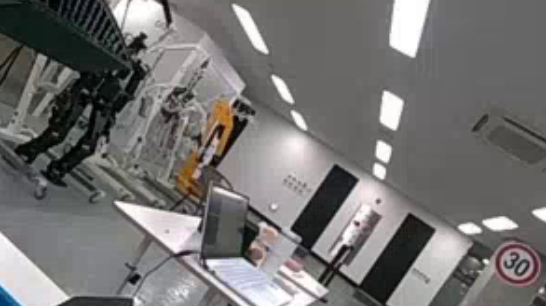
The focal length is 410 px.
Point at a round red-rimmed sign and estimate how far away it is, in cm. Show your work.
Position in the image: (517, 262)
Edges: (500, 246), (533, 279)
Span in the image = √((533 - 500)² + (279 - 246)²) = 47 px
True span ≈ 48.1 cm
Depth = focal length × true span / span in the image = 410 × 48.1 / 47 = 419.6 cm
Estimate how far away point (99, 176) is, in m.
4.17
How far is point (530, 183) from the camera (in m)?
4.70
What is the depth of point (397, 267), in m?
8.53
